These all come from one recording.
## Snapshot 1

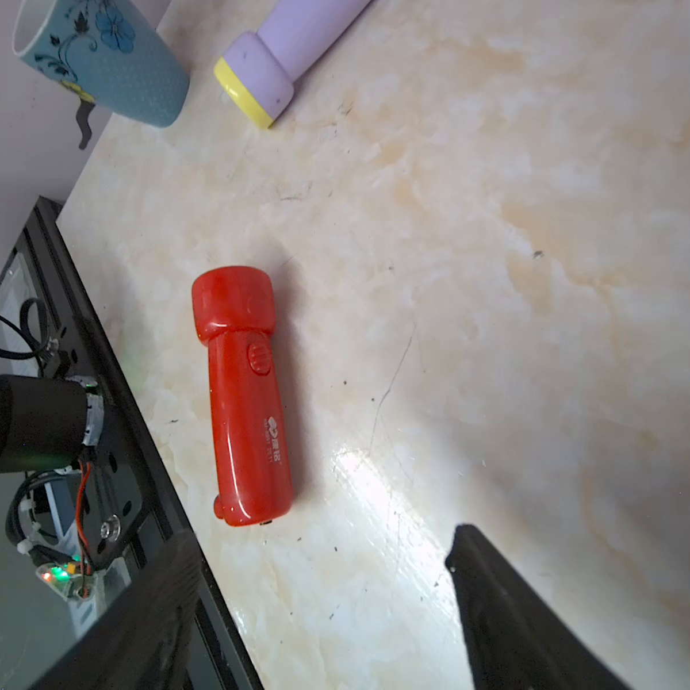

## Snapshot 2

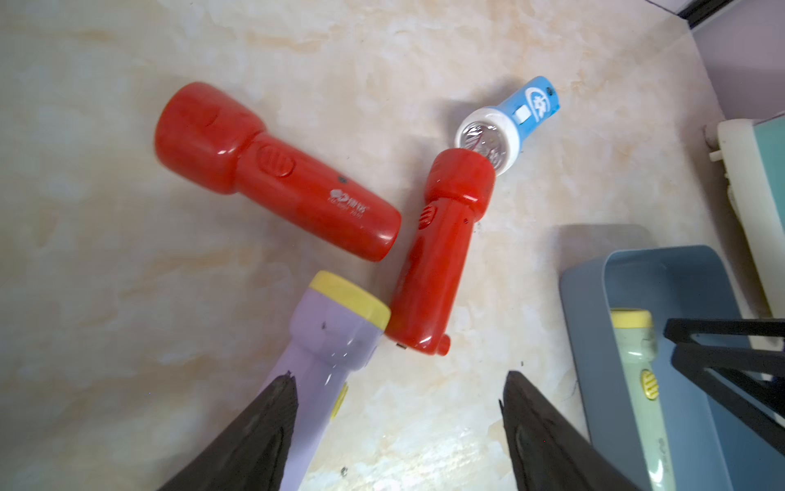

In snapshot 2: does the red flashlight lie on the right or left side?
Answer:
left
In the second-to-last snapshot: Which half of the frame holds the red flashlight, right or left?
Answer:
left
